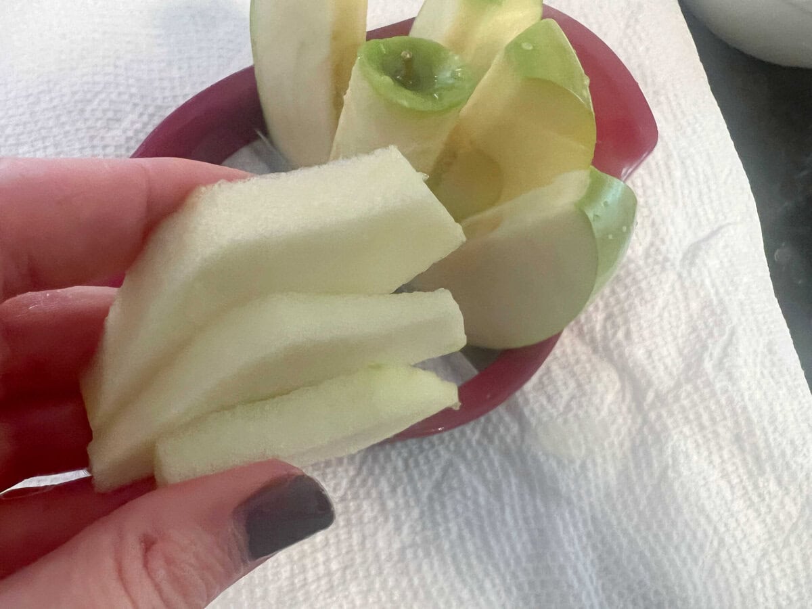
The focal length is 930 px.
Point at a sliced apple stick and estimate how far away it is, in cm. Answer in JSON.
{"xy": [264, 259], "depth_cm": 13.7}
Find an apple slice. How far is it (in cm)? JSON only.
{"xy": [273, 361], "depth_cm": 14.1}
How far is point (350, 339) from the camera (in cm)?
14.6
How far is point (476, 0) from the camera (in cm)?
18.3
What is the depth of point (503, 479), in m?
0.205
